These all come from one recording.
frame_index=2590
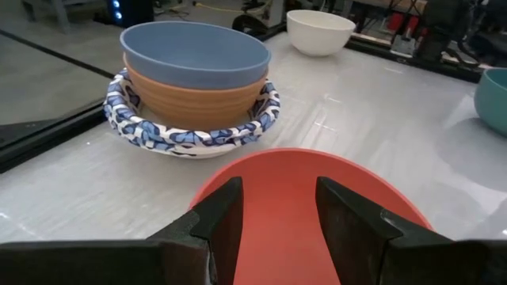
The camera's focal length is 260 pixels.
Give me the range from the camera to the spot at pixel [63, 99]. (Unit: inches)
56.8 in
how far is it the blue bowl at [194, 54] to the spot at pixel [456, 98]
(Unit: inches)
20.8 in
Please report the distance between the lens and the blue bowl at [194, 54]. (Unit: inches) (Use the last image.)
13.0 in
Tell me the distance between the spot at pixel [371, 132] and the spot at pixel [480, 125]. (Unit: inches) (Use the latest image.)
8.7 in
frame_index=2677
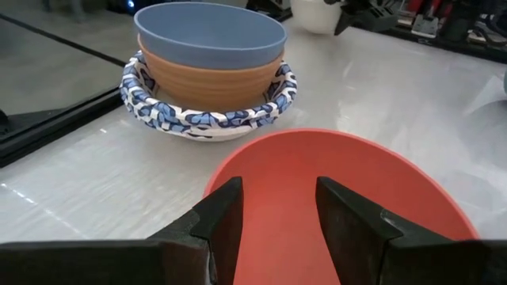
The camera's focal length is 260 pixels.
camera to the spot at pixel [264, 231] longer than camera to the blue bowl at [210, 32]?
No
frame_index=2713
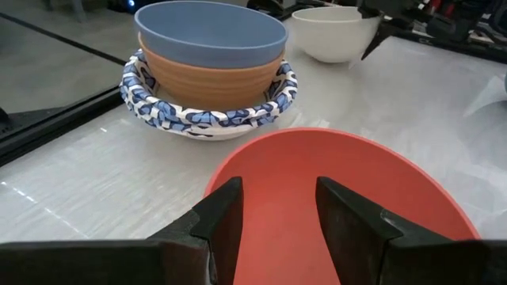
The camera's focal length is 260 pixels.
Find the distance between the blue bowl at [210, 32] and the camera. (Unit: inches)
12.7 in
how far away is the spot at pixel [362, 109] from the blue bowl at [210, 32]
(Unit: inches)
9.4 in
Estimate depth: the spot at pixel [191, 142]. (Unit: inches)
11.6 in
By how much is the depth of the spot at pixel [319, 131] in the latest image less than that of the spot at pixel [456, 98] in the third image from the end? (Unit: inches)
12.3 in
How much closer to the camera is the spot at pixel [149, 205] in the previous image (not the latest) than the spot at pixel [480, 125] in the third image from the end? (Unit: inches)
8.2 in
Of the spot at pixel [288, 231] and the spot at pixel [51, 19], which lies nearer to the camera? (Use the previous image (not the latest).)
The spot at pixel [288, 231]
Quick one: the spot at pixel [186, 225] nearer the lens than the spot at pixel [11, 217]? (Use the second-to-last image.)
Yes
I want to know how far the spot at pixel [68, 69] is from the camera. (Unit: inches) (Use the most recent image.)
64.4 in
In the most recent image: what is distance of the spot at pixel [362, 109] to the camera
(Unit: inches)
14.9 in
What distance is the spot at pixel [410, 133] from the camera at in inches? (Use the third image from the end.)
15.7 in
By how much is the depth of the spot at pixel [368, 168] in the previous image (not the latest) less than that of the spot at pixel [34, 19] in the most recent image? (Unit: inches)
80.4 in
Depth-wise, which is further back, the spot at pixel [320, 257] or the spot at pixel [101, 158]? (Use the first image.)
The spot at pixel [101, 158]
